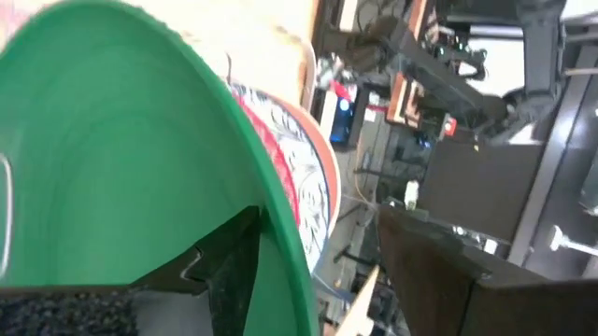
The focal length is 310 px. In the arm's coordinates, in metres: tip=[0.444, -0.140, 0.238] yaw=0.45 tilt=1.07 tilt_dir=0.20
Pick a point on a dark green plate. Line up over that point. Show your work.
Dark green plate: at (111, 140)
Where the gripper would land: (189, 165)
Offset right in the picture ≈ -0.001 m
Offset up in the picture ≈ -0.002 m
Picture right, in the arm's axes = (cos(yaw), sin(yaw)) = (cos(0.45), sin(0.45)) = (0.900, 0.435)
Picture up, in the arm's axes = (-sin(yaw), cos(yaw)) = (-0.435, 0.900)
Move = offset right × picture right + offset up × picture up = -0.001 × (0.900, 0.435) + (-0.002) × (-0.435, 0.900) = (0.000, -0.002) m
New position = tip + move = (0.444, -0.140) + (0.000, -0.002) = (0.444, -0.142) m
Length of the move = √(0.000² + (-0.002)²) = 0.002 m
Lined up before moving (within 0.02 m)? 0.002 < 0.02, so yes
